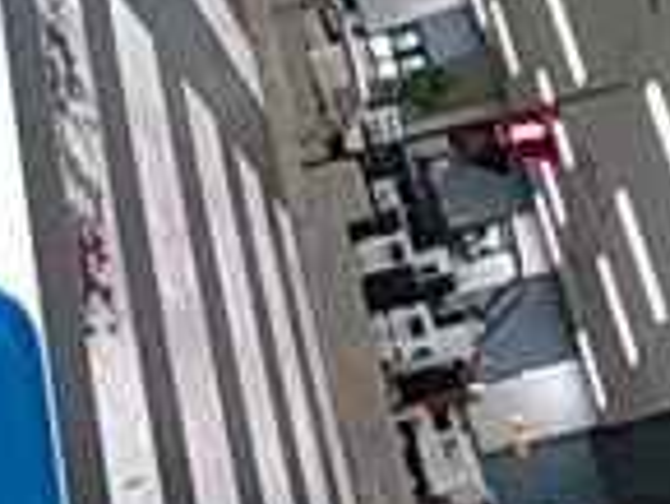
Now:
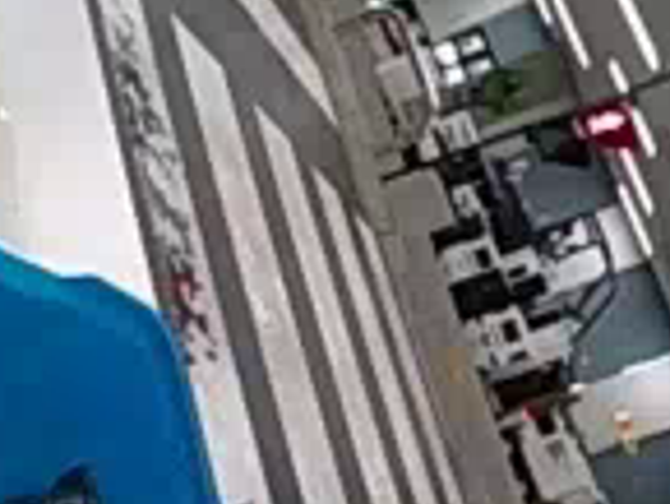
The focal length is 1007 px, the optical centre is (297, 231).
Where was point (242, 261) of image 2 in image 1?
[154, 235]
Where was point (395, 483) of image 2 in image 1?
[286, 465]
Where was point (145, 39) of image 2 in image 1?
[75, 2]
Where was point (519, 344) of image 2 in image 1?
[424, 340]
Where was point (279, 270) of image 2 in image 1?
[191, 248]
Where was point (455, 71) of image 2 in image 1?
[387, 65]
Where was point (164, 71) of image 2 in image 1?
[91, 37]
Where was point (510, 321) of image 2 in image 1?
[417, 317]
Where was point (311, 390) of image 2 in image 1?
[212, 370]
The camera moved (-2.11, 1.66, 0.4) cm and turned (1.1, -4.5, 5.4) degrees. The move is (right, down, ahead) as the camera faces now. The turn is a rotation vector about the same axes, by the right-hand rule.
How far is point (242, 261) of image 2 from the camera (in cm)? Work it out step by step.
Match in image 1: (154, 235)
Lens distortion: small
Without the rotation = (154, 235) rotated by (-1.1, 4.5, -5.4) degrees = (236, 264)
Disparity in x = 236 - 242 = -6 px, too small to triangulate
Depth ~ 366.9 cm
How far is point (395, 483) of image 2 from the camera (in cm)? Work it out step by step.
Match in image 1: (286, 465)
Lens distortion: small
Without the rotation = (286, 465) rotated by (-1.1, 4.5, -5.4) degrees = (388, 482)
Disparity in x = 388 - 395 = -7 px, too small to triangulate
Depth ~ 473.1 cm
